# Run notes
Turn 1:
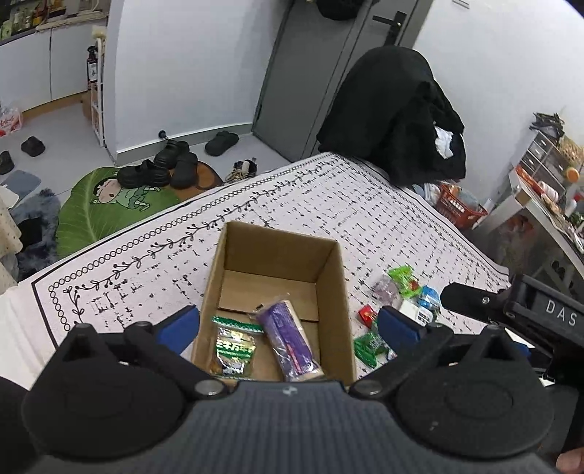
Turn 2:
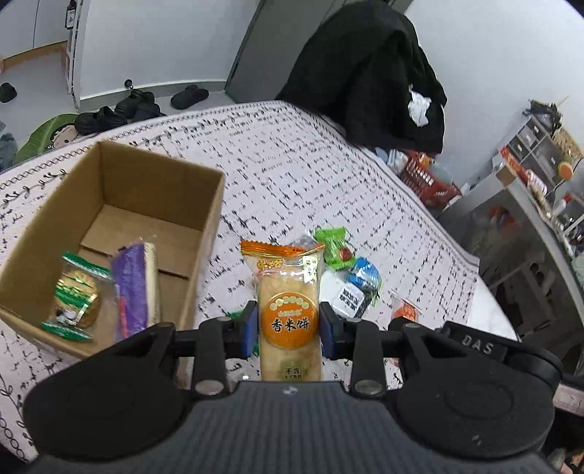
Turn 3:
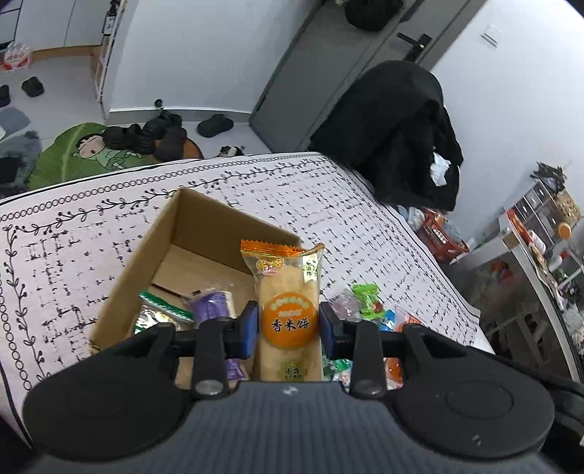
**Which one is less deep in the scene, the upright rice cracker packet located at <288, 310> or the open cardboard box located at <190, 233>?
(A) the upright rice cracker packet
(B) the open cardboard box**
A

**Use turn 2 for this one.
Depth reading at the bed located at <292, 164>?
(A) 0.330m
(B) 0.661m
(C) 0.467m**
C

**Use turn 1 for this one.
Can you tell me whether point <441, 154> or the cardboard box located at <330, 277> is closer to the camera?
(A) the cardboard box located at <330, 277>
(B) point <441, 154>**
A

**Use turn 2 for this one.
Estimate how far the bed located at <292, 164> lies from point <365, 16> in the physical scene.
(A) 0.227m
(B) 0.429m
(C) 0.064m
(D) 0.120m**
B

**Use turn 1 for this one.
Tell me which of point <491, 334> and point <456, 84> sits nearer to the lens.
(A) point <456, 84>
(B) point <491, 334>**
B

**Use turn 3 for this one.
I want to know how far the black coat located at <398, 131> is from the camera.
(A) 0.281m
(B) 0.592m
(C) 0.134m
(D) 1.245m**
B

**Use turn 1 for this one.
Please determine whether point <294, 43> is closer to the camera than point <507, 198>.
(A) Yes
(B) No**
B

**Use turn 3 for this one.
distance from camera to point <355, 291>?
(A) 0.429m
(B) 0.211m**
A

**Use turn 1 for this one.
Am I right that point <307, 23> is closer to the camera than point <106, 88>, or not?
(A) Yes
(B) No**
B

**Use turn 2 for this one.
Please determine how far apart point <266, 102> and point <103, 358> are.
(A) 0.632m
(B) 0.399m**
A

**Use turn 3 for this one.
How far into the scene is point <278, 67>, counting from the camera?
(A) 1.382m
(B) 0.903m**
A

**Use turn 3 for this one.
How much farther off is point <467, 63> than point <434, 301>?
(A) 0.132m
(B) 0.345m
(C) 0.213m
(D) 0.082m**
C

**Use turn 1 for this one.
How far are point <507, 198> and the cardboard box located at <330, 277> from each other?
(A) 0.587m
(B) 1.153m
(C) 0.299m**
A

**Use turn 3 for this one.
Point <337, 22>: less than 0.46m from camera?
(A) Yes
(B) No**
B

